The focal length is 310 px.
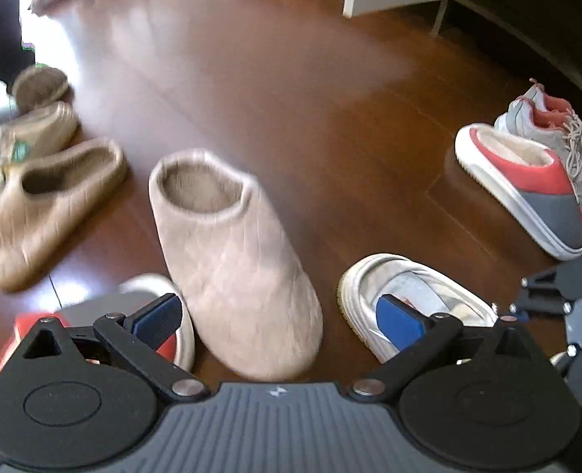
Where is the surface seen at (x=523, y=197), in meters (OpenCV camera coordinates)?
(0.294, -0.047, 0.307)

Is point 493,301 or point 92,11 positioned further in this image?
point 92,11

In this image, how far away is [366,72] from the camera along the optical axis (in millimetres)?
461

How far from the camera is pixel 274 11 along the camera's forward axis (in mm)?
562

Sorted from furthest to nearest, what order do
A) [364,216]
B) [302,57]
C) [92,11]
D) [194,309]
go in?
[92,11]
[302,57]
[364,216]
[194,309]

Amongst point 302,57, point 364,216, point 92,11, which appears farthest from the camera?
point 92,11

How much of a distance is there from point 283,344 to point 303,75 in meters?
0.405

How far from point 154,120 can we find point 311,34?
349 millimetres

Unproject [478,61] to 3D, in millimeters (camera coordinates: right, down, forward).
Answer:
(440, -400, 534)

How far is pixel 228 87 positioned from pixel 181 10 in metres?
0.401

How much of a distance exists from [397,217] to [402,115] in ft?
0.600

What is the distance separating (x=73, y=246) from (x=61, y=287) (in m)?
0.053

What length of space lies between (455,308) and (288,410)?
261 mm

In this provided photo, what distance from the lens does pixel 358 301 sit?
263 mm

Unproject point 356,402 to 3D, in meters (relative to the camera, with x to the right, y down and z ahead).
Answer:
(0.013, 0.034, 0.055)

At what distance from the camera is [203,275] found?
9.89 inches

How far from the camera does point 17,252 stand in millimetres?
270

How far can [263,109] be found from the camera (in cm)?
40.8

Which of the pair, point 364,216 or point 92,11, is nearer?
point 364,216

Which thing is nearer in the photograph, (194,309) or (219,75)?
(194,309)

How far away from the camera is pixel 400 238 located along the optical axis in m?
0.329

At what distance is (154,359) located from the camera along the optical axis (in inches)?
2.79

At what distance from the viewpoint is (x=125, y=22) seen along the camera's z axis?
0.571 meters
